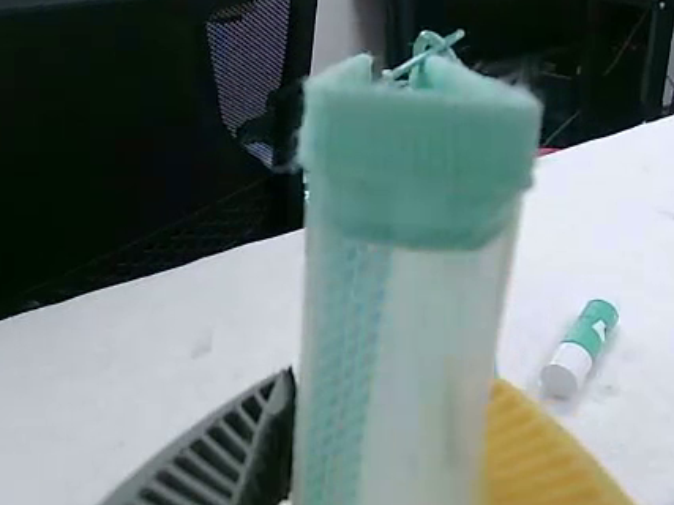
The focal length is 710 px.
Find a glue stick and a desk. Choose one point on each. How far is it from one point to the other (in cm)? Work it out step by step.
Glue stick: at (580, 343), depth ≈ 39.1 cm
Desk: at (44, 411), depth ≈ 41.0 cm
Difference in the image plane ≈ 30.3 cm
Depth difference = 41.0 − 39.1 = 1.9 cm
Total distance = √(difference in the image plane² + depth difference²) = √(30.3² + 1.9²) = 30.4 cm
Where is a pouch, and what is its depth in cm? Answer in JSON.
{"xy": [412, 237], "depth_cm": 9.1}
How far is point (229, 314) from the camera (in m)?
0.482
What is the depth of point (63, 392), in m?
0.423
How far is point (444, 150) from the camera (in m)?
0.087
